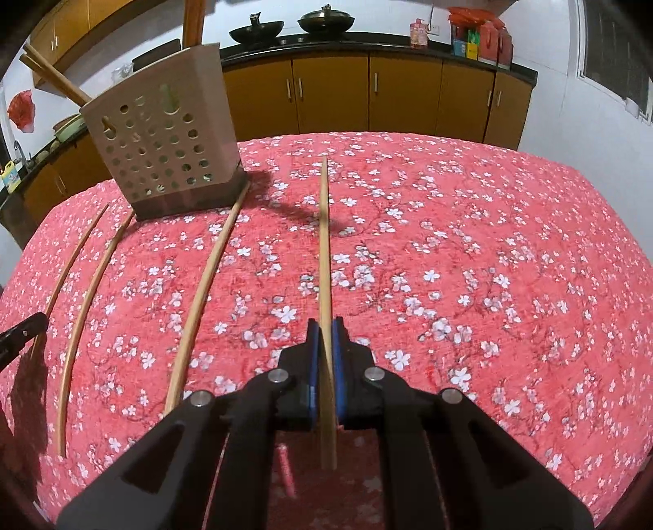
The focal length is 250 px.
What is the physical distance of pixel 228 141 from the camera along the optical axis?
7.34 inches

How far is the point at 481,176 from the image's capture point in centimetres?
23.6

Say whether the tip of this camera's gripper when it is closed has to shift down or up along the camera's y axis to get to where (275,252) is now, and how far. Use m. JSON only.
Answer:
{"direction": "up", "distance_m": 0.045}

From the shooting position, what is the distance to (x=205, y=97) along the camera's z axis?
134mm

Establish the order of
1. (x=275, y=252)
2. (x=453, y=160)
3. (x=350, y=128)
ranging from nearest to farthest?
(x=275, y=252) → (x=453, y=160) → (x=350, y=128)

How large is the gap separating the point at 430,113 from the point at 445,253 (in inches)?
55.00

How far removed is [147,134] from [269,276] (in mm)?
157

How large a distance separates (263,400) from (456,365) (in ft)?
0.329

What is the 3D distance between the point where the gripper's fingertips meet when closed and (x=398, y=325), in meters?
0.039

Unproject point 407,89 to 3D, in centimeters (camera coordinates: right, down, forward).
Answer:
(43.1, -93.1, 103.5)

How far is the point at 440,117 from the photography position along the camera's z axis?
1156 millimetres

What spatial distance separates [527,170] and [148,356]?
0.477m

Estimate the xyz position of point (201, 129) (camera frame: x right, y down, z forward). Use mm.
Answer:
(-94, -103, 153)

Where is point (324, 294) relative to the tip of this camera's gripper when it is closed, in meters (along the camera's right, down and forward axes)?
(-0.002, -0.021, 0.012)

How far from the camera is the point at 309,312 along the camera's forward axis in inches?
5.44

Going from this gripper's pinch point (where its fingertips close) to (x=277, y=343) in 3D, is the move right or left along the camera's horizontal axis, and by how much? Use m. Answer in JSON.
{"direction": "left", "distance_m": 0.026}

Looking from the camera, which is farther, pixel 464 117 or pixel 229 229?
pixel 464 117

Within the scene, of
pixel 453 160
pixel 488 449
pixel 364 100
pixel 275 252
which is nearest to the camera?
pixel 488 449

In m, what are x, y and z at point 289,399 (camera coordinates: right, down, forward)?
(-0.011, 0.040, 0.067)

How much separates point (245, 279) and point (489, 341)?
0.506 ft

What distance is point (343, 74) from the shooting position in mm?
969

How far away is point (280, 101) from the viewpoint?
1.051m

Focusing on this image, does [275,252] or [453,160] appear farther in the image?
[453,160]

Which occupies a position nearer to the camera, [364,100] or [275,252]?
[275,252]

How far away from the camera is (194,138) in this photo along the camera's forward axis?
0.157m

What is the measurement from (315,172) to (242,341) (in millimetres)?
178

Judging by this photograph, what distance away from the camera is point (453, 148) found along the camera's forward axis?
284 mm
